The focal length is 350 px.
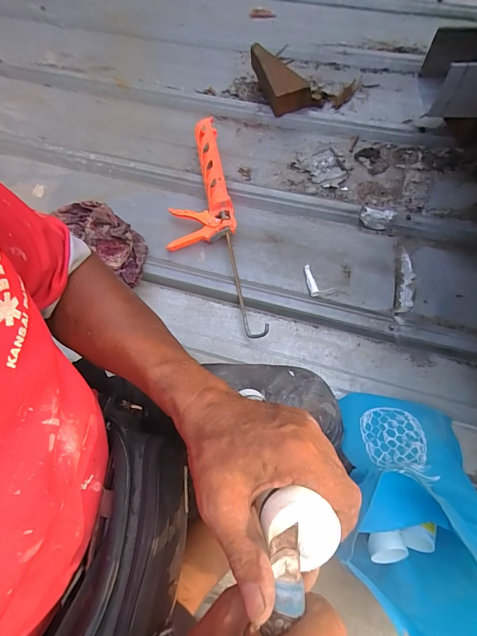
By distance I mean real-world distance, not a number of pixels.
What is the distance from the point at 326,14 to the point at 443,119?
614 mm

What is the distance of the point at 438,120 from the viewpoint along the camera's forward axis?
859 mm

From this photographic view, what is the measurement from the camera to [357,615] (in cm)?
48.5

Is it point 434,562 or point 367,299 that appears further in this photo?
point 367,299

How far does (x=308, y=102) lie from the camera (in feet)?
3.023

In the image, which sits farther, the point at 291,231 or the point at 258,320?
the point at 291,231

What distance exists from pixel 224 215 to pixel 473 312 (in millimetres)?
555

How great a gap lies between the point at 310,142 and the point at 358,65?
1.108 ft

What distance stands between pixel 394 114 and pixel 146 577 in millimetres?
1105

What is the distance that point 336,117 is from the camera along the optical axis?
3.063 feet

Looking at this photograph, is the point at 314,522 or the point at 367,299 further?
the point at 367,299

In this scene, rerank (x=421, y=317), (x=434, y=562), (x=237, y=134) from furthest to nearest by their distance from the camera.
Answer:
(x=237, y=134)
(x=421, y=317)
(x=434, y=562)

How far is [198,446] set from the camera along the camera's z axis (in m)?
0.254

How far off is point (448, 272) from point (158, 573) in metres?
0.758

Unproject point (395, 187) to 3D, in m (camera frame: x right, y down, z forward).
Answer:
(0.379, -0.314, 0.850)

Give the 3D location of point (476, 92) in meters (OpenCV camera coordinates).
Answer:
(0.517, -0.490, 0.766)

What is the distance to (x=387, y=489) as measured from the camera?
453 mm

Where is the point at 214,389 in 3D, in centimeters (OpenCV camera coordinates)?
(-2.0, 5.9, 29.1)

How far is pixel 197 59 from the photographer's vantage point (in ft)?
3.499

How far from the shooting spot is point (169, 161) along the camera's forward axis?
91.3 cm

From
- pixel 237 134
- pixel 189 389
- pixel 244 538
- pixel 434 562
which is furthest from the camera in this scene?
pixel 237 134

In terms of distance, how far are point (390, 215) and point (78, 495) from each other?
79.9cm

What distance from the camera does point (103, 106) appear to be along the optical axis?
3.299 ft
